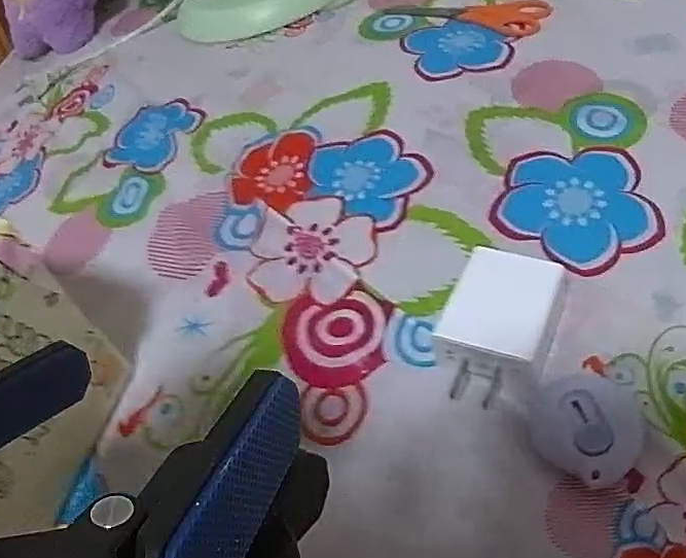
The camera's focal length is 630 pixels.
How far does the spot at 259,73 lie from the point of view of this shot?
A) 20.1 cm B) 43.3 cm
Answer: B
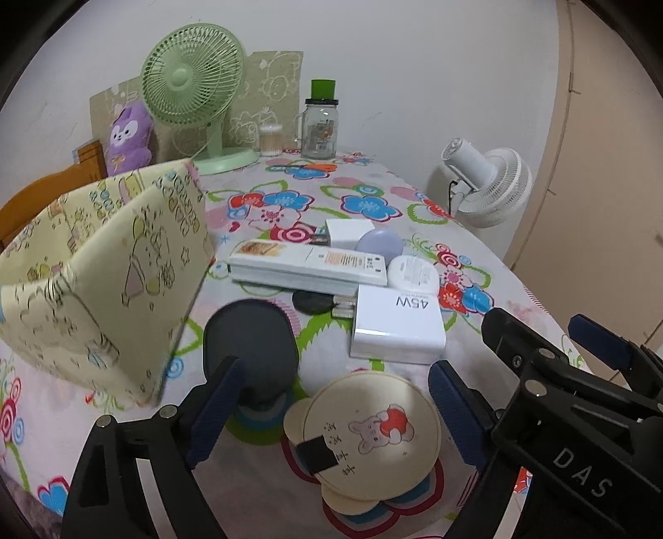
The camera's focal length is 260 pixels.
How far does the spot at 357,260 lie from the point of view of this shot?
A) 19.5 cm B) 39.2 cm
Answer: A
